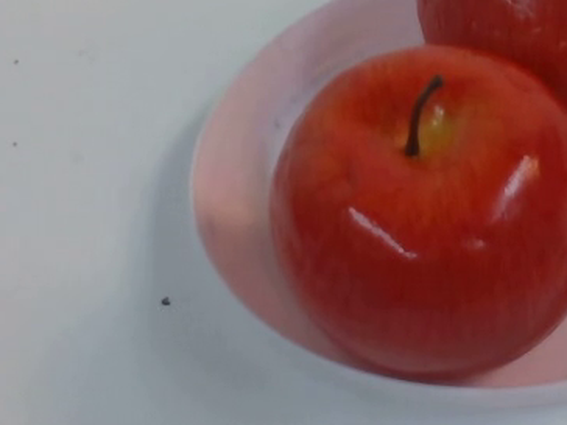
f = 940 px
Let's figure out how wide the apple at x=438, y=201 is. about 81 millimeters
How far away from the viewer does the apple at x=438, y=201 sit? about 208 millimeters
